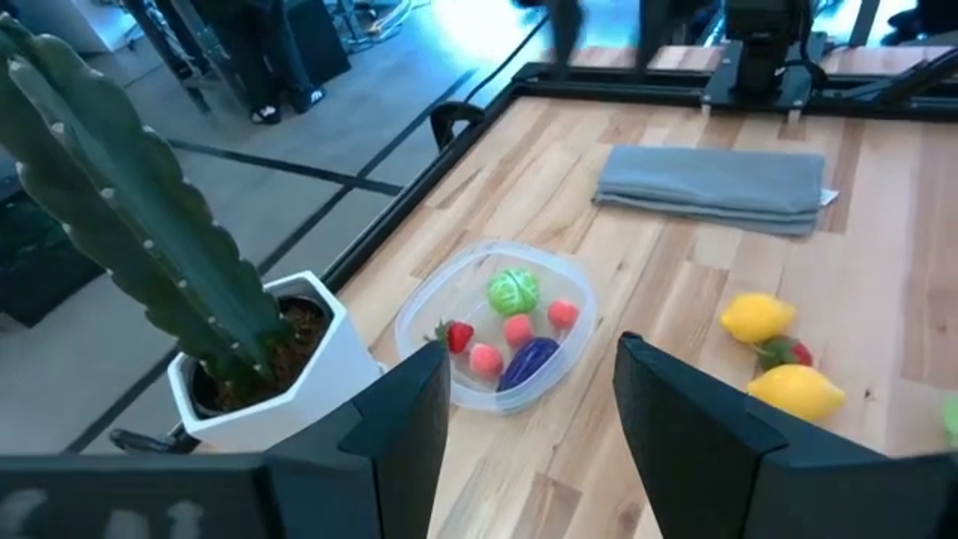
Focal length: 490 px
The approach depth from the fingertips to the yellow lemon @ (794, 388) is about 20.6 cm.
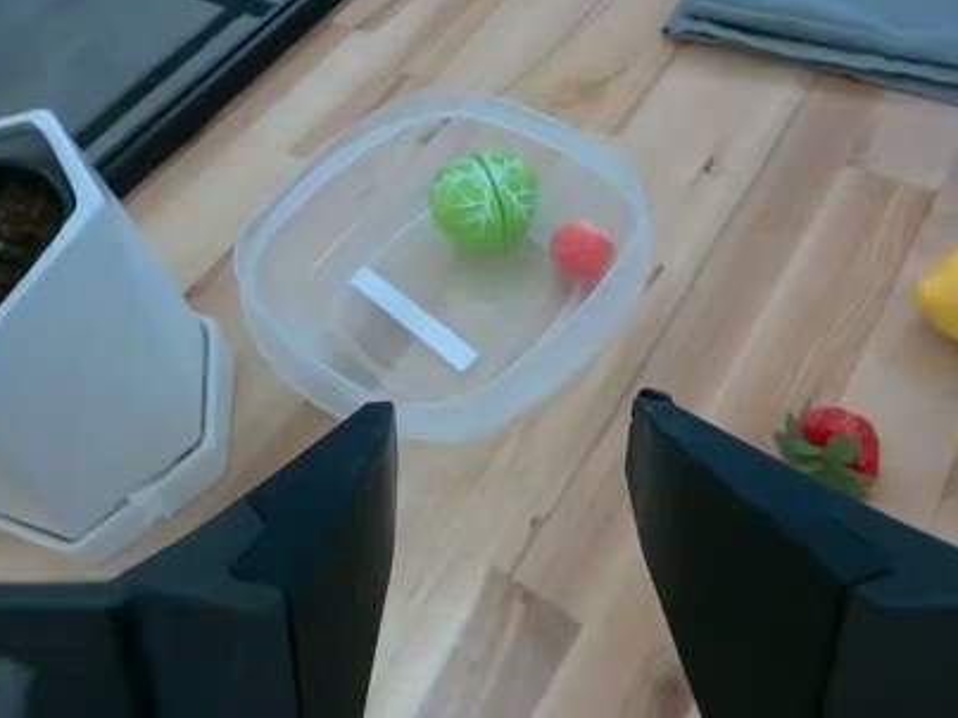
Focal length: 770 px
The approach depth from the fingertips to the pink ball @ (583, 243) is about 24.1 cm.
